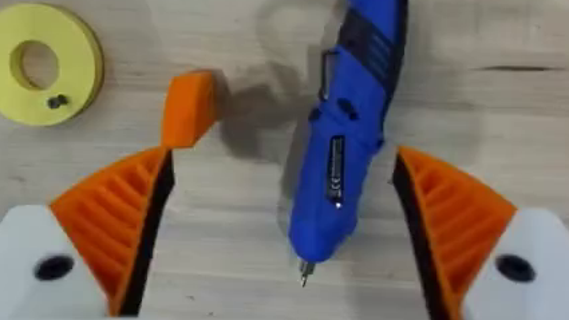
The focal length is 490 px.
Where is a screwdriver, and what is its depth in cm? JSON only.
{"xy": [346, 131], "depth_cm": 33.2}
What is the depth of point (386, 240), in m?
0.39
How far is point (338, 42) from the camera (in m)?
0.33
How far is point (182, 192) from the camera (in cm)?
38.7
